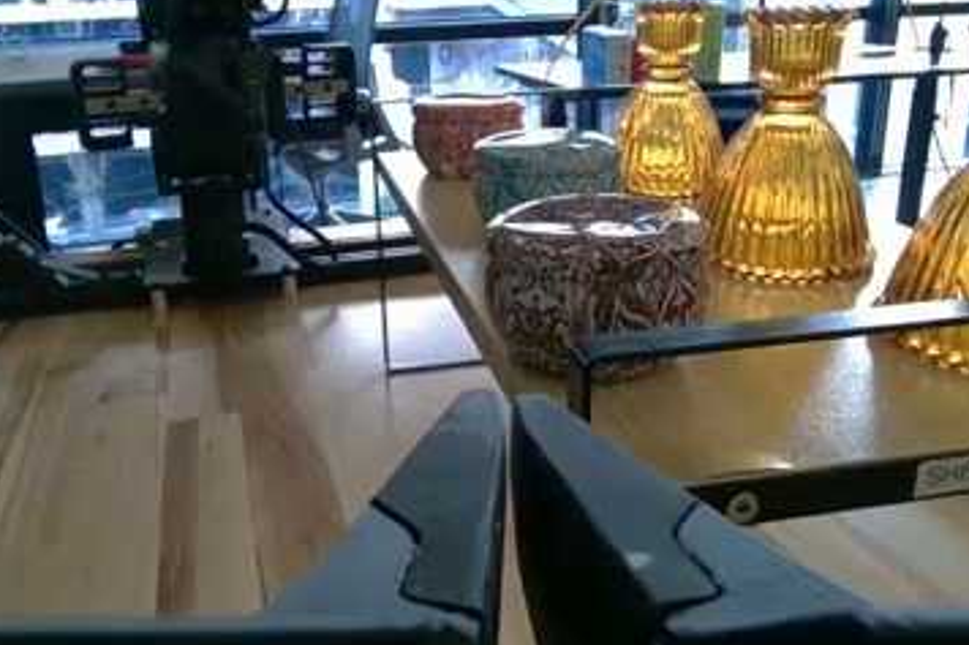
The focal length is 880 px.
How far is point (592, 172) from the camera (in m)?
0.345
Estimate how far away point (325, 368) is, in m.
0.607
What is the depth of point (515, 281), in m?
0.231
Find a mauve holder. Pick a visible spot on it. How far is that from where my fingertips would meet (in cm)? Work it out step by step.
Where the fingertips would meet: pixel (517, 425), depth ≈ 10.9 cm
Mauve holder: pixel (597, 284), depth ≈ 21.6 cm
Ahead = object depth - fingertip depth = 21.6 - 10.9 = 10.7 cm
Right of the fingertips ≈ 3.0 cm
Down from the fingertips ≈ -1.6 cm
Total distance = sqrt(ahead^2 + right^2 + down^2) = sqrt(10.7^2 + 3.0^2 + (-1.6)^2) = 11.2 cm
